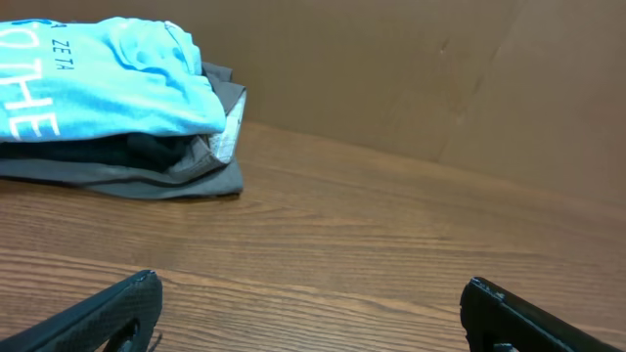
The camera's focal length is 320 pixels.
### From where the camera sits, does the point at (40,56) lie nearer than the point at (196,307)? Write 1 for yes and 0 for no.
0

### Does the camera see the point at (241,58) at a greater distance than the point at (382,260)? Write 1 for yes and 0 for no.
1

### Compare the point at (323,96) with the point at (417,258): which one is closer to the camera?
the point at (417,258)

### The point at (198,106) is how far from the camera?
0.339 m

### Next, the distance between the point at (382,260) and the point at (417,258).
0.051 m

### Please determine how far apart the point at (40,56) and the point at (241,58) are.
0.285 m

